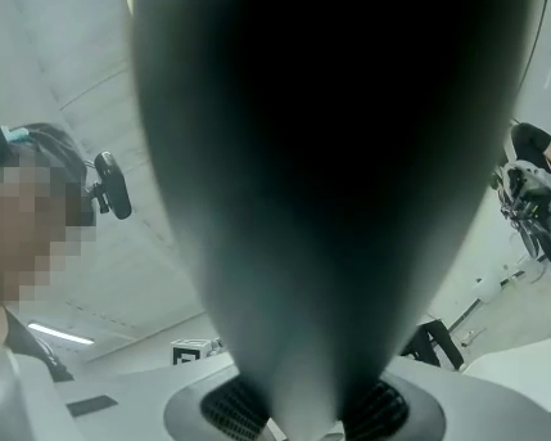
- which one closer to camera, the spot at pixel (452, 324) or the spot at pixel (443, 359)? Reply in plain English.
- Looks like the spot at pixel (443, 359).
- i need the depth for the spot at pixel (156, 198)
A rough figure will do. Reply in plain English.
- Somewhere near 177 cm.
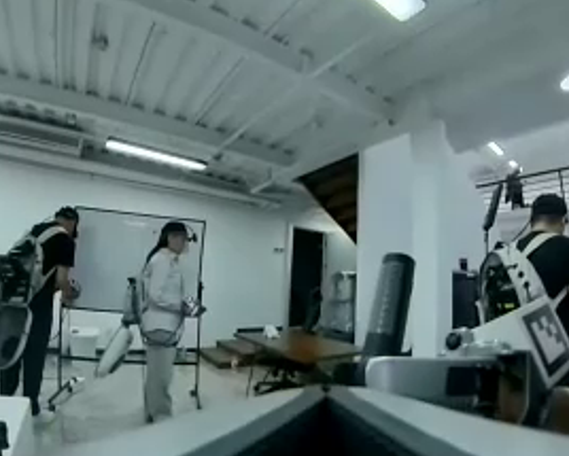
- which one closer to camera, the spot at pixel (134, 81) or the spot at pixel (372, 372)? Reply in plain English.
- Looks like the spot at pixel (372, 372).
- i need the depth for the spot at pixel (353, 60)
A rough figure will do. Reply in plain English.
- Somewhere near 223 cm.
